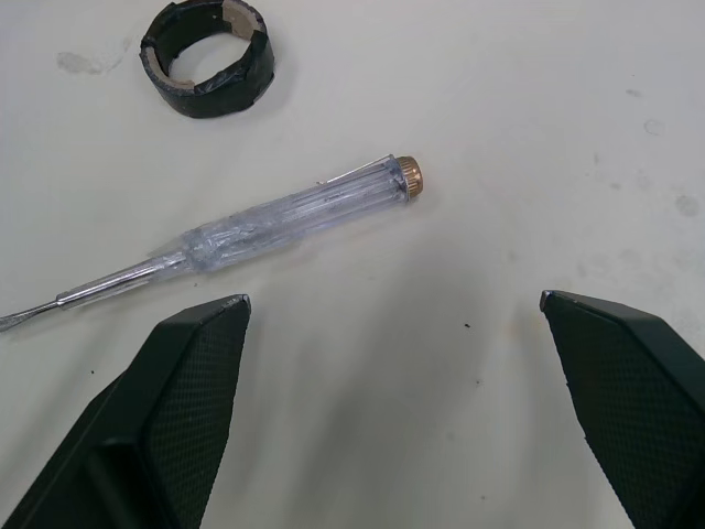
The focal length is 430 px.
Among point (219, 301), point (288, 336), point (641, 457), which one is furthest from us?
point (288, 336)

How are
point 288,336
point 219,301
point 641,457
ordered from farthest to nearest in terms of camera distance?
point 288,336, point 219,301, point 641,457

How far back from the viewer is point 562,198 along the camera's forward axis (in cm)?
13.2

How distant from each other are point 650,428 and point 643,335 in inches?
0.56

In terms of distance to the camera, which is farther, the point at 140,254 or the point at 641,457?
the point at 140,254

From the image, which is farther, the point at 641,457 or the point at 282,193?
the point at 282,193

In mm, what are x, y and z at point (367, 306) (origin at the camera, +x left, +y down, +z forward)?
(-4, 12, 122)

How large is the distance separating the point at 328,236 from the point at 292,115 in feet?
0.15

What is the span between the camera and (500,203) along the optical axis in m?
0.13

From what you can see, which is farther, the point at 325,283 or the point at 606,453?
the point at 325,283

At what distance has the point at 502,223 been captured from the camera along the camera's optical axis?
0.426 ft

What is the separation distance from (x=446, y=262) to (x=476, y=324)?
0.02 meters

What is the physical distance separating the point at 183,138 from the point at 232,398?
9.2 centimetres

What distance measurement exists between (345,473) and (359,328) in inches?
1.44

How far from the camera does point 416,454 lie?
109 millimetres

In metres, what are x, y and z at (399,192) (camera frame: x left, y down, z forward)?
(-0.013, -0.021, 0.124)

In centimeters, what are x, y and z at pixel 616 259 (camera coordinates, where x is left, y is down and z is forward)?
(-7.7, -0.2, 12.6)

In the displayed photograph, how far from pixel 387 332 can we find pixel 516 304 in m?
0.04

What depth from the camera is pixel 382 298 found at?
4.84 inches

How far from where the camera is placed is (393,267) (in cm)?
12.6

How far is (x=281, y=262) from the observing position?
127 millimetres

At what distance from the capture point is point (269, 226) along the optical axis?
4.69 inches

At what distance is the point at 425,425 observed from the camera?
0.366 ft
